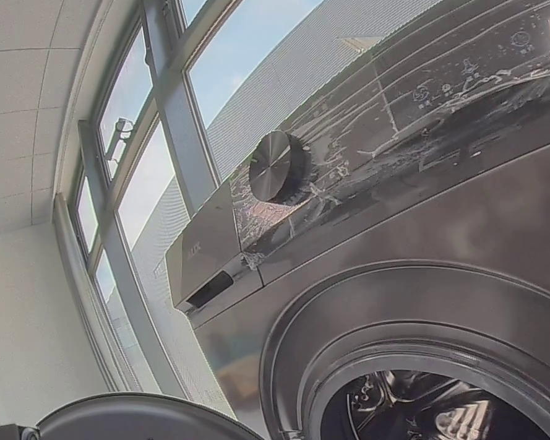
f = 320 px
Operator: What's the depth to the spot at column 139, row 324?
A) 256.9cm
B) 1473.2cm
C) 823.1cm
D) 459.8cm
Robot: A) 256.9cm
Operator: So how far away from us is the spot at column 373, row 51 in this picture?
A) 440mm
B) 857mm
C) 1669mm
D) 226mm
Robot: D) 226mm
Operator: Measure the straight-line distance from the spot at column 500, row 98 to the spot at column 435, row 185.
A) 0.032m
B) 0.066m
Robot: B) 0.066m
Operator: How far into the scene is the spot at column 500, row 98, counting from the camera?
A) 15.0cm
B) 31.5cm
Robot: A) 15.0cm
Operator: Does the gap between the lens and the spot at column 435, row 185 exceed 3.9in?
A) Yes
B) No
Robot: A) Yes
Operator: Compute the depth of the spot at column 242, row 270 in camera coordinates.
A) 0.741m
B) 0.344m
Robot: B) 0.344m
